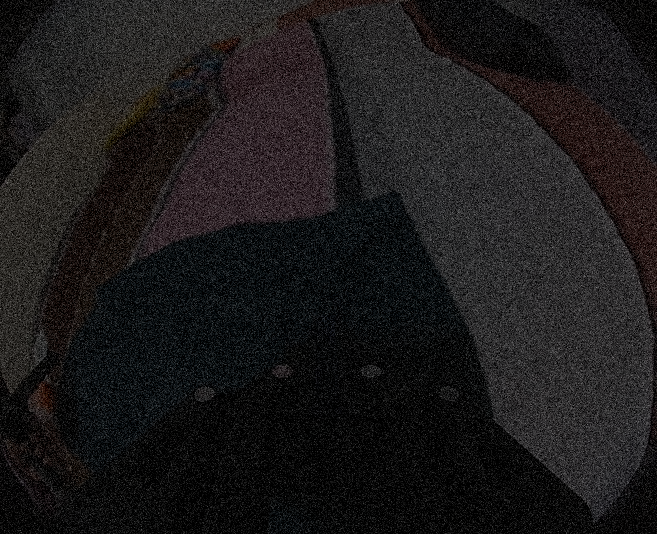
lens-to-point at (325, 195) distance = 271 mm
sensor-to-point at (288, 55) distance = 633 mm
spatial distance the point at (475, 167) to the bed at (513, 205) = 64 mm
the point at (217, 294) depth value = 200 mm
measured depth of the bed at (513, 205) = 198 mm
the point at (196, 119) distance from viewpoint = 730 mm
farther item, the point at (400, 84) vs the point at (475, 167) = the point at (400, 84)
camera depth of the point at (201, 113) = 719 mm
